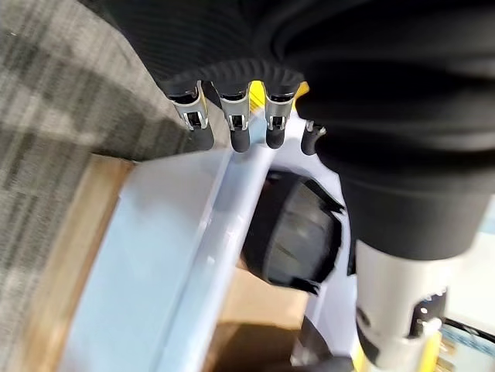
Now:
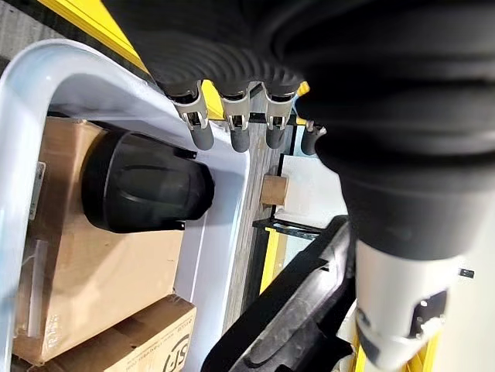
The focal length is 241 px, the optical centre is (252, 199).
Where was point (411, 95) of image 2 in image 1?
on the gripper
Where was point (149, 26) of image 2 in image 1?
on the gripper
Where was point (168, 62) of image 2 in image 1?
on the gripper
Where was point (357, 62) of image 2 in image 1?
on the gripper
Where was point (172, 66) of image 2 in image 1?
on the gripper
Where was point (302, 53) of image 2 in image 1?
on the gripper
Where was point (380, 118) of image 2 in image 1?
on the gripper
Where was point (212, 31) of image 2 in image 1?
on the gripper
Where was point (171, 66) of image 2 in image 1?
on the gripper
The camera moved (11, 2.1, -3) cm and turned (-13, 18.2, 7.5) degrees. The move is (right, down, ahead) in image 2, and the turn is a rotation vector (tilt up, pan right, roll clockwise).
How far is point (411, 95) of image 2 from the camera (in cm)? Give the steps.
Match in image 1: it moves with the camera, so can't triangulate
Estimated depth ~ 4.6 cm
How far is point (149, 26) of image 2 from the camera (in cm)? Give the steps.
Match in image 1: it moves with the camera, so can't triangulate
Estimated depth ~ 6.5 cm
